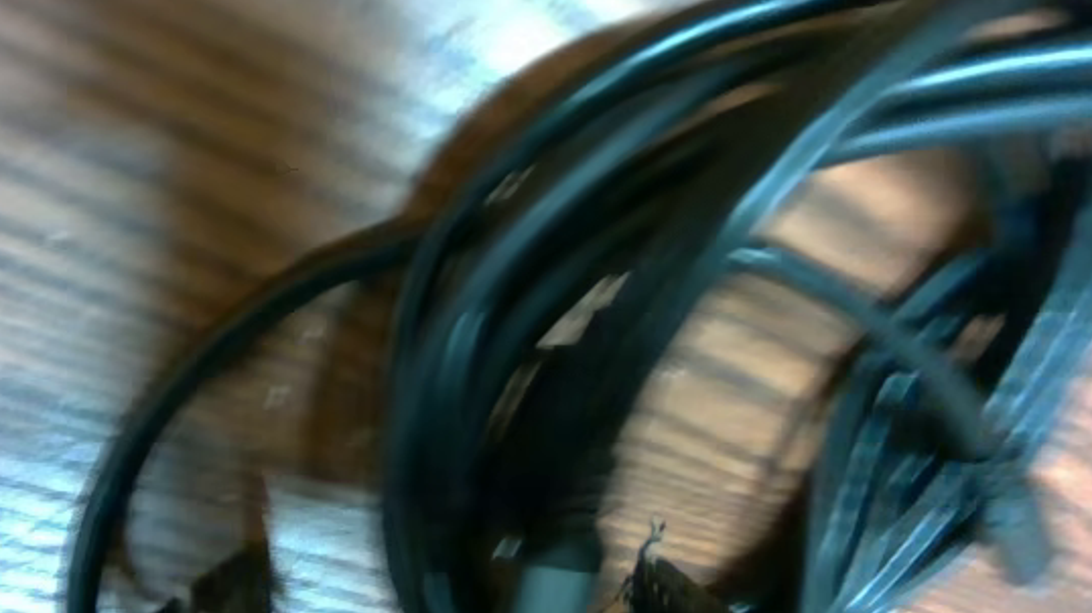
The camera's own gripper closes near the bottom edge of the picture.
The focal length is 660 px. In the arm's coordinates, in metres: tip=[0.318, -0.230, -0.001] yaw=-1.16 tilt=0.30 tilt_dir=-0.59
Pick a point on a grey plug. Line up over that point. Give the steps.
Grey plug: at (540, 595)
Where the gripper would land: (452, 587)
Offset right in the image ~ 0.012 m
Offset up in the image ~ 0.002 m
Image right, in the arm's axes = (cos(yaw), sin(yaw)) = (cos(-1.16), sin(-1.16)) = (0.399, -0.917)
Image up, in the arm's axes = (-sin(yaw), cos(yaw)) = (0.917, 0.399)
Move = offset right * image right + offset up * image up = 0.012 * (0.399, -0.917) + 0.002 * (0.917, 0.399) = (0.007, -0.010) m
New position = tip + move = (0.318, -0.230) + (0.007, -0.010) = (0.325, -0.240) m
Distance to move = sqrt(0.007**2 + (-0.010)**2) = 0.012 m
Lined up before moving (within 0.02 m)? 0.012 < 0.02, so yes
